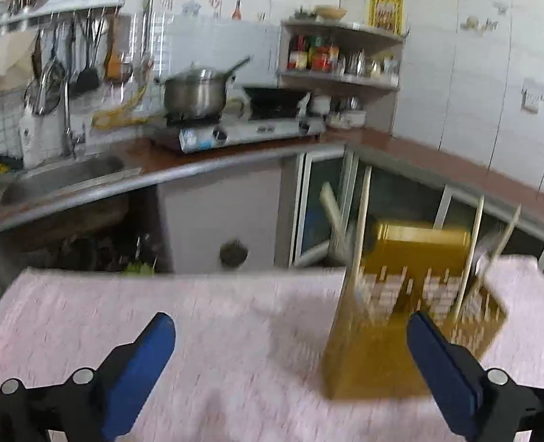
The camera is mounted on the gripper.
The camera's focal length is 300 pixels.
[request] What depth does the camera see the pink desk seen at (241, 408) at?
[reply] Roughly 24.5 centimetres from the viewpoint.
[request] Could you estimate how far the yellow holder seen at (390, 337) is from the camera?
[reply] 20.5 centimetres from the camera.
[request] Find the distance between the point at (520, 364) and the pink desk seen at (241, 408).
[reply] Straight line: 37.2 centimetres.
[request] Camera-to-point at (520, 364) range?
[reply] 26.3 centimetres, roughly.
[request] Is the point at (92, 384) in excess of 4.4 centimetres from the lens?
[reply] Yep.
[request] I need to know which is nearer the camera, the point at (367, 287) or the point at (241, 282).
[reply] The point at (367, 287) sits closer.
